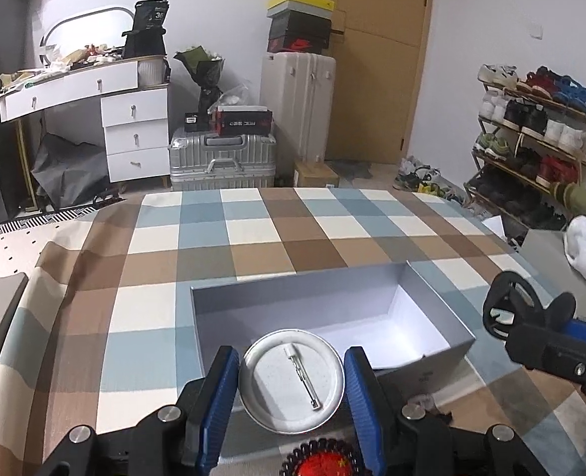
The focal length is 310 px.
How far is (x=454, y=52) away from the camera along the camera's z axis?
166.4 centimetres

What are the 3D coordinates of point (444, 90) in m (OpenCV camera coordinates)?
(1.066, -1.095, 1.845)

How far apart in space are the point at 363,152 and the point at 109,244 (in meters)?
2.167

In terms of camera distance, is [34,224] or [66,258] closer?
[66,258]

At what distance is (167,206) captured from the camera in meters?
0.443

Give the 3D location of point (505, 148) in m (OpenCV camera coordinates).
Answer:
(1.097, -0.508, 1.286)

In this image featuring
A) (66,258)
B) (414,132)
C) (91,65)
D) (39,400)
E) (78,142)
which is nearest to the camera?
(39,400)

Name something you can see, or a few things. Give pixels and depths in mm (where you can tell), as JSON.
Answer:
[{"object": "dark bead bracelet", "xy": [291, 458]}, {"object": "open grey box", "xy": [210, 318], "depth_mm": 215}, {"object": "red badge", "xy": [322, 474], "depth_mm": 145}, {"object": "shoe rack", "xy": [550, 145]}, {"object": "checked cloth", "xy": [251, 248], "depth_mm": 365}, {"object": "round pin badge", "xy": [291, 388], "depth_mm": 108}]

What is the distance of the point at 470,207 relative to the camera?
157.2 centimetres

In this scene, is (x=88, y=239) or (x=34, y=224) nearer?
(x=88, y=239)

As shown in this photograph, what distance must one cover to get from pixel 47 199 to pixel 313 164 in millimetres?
1494

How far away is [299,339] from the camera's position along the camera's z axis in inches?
4.64

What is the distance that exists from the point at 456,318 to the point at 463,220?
40.8cm

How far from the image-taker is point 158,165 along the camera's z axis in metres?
1.459

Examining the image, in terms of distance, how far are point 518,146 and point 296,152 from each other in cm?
114.5

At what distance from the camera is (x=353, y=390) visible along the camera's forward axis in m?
0.094

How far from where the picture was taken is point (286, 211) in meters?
0.458

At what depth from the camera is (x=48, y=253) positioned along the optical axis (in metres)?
0.266
